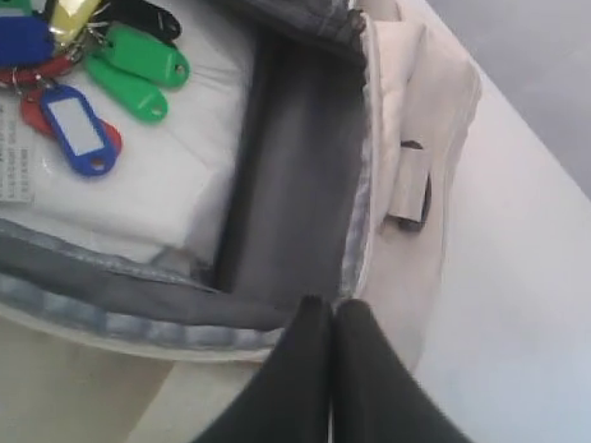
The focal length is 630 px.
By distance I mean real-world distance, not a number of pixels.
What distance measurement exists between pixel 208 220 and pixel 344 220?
0.249ft

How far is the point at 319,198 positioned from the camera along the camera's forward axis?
1.073 ft

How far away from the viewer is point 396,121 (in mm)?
314

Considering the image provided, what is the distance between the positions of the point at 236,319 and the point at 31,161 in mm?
124

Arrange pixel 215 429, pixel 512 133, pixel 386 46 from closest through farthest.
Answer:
1. pixel 215 429
2. pixel 386 46
3. pixel 512 133

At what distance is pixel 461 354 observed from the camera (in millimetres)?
496

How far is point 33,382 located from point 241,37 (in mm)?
227

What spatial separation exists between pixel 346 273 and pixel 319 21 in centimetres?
16.6

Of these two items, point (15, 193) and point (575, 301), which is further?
point (575, 301)

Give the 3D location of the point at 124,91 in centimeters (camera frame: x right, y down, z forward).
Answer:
(-8.8, -6.7, 32.7)

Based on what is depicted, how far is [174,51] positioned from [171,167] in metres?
0.064

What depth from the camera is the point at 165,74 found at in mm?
334

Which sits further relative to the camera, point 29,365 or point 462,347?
point 462,347

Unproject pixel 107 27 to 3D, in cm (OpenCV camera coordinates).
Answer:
(-9.5, -9.9, 32.3)

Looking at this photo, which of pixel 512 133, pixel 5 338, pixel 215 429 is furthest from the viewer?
pixel 512 133

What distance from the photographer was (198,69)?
1.193 feet

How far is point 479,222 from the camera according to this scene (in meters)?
0.561

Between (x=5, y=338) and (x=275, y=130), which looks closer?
(x=5, y=338)

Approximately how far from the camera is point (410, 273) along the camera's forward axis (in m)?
0.307

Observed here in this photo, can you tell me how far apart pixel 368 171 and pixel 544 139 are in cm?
53.2

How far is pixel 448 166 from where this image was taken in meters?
0.355

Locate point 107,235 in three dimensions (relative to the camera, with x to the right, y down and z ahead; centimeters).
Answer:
(-8.9, 0.6, 30.7)

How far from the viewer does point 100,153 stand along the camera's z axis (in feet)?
1.000
